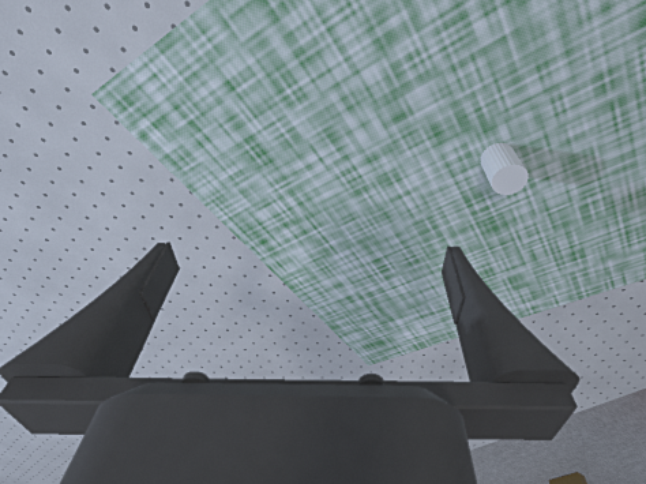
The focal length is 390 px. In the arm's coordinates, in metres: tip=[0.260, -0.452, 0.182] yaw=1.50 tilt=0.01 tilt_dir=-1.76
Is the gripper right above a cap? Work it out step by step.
Cap: at (503, 169)
Spot straight below the gripper: (326, 137)
Offset right in the image ≈ 0.083 m
Offset up in the image ≈ -0.004 m
Image right, in the arm's axes = (cos(yaw), sin(yaw)) = (cos(1.50), sin(1.50)) = (0.071, 0.997)
Image up, in the arm's axes = (-sin(yaw), cos(yaw)) = (-0.997, 0.071)
Move = offset right × image right + offset up × image up = 0.083 × (0.071, 0.997) + (-0.004) × (-0.997, 0.071) = (0.010, 0.082) m
Goal = tip + move = (0.260, -0.452) + (0.010, 0.082) = (0.270, -0.370) m
Distance to move = √(0.010² + 0.082²) = 0.083 m
Lined up (within 0.02 m)? 0.083 ≥ 0.02, so no
